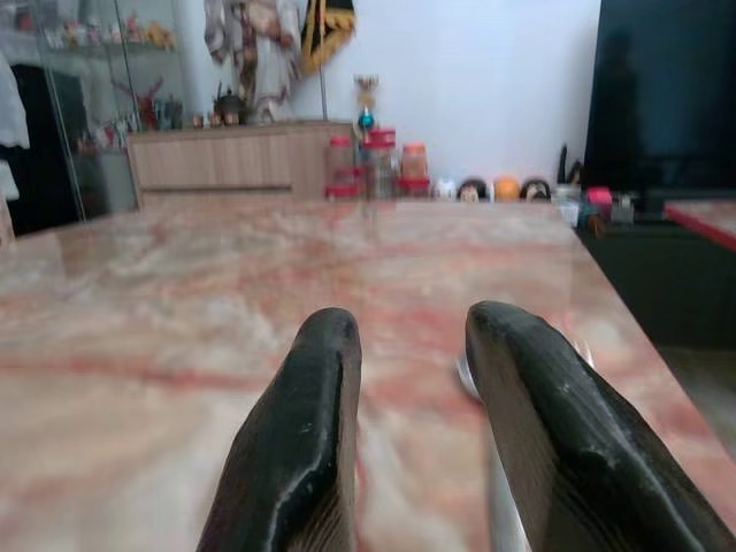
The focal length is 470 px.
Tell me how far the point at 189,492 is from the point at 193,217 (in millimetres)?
683

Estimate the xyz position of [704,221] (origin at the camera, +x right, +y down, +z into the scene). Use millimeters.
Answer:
(551, -90, 770)

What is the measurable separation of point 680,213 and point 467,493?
83.3 centimetres

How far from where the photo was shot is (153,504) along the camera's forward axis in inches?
7.88

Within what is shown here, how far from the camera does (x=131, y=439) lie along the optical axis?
0.240 metres

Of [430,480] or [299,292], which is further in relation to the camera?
[299,292]

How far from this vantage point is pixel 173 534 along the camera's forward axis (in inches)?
7.31

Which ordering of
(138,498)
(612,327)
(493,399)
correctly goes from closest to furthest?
(493,399) < (138,498) < (612,327)

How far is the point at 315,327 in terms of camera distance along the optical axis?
0.284ft

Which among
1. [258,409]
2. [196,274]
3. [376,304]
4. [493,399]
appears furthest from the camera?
[196,274]

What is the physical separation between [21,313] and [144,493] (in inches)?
11.48

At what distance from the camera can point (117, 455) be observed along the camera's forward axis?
0.229m

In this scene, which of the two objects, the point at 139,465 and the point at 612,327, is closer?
the point at 139,465

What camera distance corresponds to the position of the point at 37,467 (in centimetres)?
22.2

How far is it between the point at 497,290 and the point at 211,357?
26.4 cm

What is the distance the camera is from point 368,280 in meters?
0.479

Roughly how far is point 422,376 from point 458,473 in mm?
85

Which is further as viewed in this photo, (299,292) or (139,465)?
(299,292)

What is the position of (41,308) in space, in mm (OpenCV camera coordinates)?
(-293, 29, 416)

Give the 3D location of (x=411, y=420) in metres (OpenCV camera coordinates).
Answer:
(0.022, 0.077, 0.251)

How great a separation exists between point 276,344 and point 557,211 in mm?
666

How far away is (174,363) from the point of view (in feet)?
1.032

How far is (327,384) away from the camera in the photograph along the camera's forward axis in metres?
0.067
